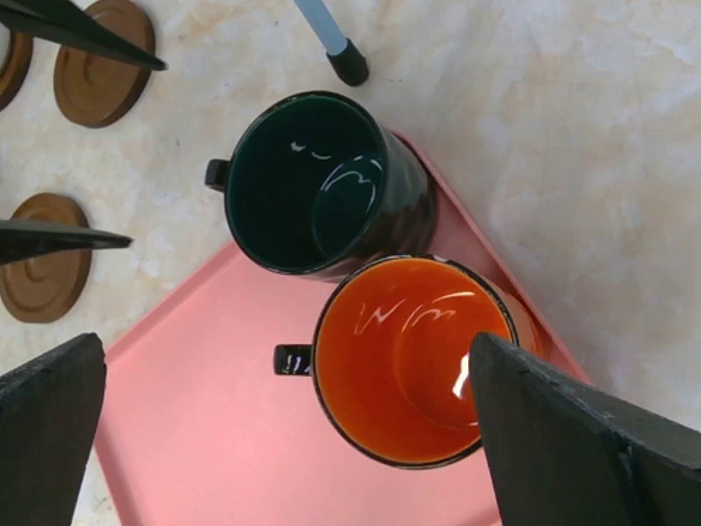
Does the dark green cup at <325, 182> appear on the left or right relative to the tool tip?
right

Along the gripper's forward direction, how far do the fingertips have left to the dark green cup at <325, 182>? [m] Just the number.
0.188

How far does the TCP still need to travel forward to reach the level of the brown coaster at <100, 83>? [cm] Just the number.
35.3

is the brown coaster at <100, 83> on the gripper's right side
no

